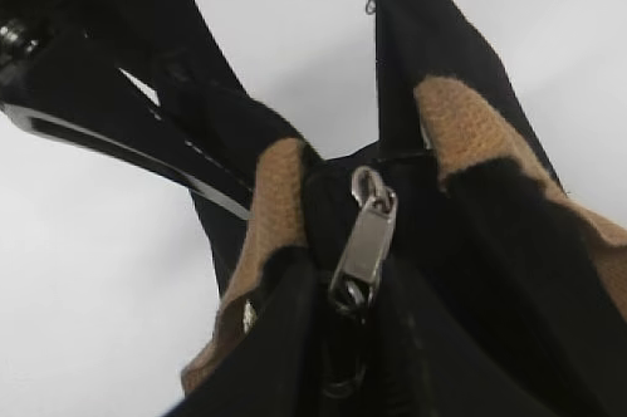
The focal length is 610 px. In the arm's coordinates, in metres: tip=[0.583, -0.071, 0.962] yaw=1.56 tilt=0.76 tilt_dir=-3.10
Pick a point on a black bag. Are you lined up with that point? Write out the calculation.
Black bag: pixel (444, 337)
Going straight down, the gripper lands at: (366, 365)
Offset right in the image ≈ 0.015 m
Offset up in the image ≈ -0.008 m (measured parallel to the ground, though from here the point appears above the landing spot)
Image right, in the arm's axes = (cos(yaw), sin(yaw)) = (cos(1.56), sin(1.56)) = (0.011, 1.000)
Image up, in the arm's axes = (-sin(yaw), cos(yaw)) = (-1.000, 0.011)
Move = offset right · image right + offset up · image up = 0.015 · (0.011, 1.000) + (-0.008) · (-1.000, 0.011) = (0.008, 0.015) m
Goal = tip + move = (0.583, -0.071) + (0.008, 0.015) = (0.591, -0.056) m
Length of the move = √(0.008² + 0.015²) = 0.017 m
Lined up (within 0.02 m)? 0.017 < 0.02, so yes
